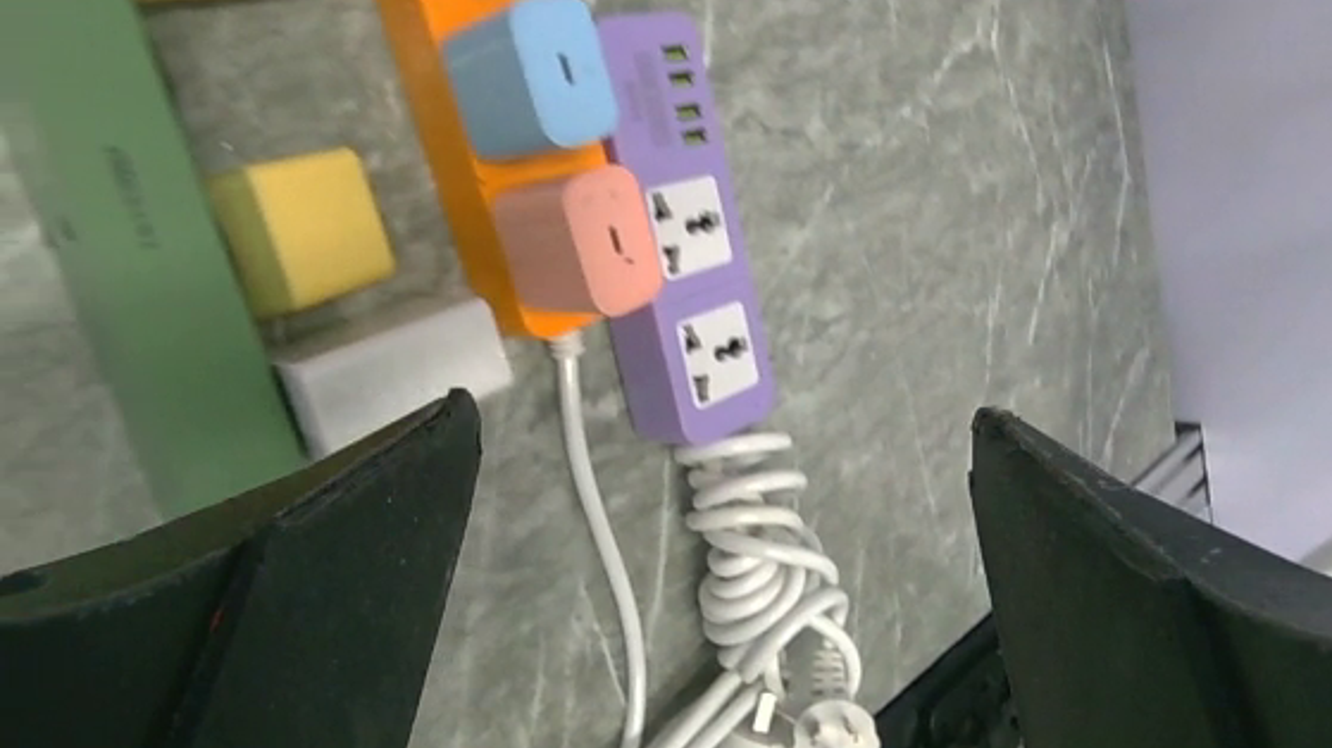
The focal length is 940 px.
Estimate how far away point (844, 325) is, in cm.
45.4
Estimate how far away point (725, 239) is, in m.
0.357
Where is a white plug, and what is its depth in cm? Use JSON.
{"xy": [835, 734], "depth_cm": 35.5}
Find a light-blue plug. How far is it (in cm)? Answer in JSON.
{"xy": [527, 70], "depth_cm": 25.5}
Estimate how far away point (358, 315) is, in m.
0.294
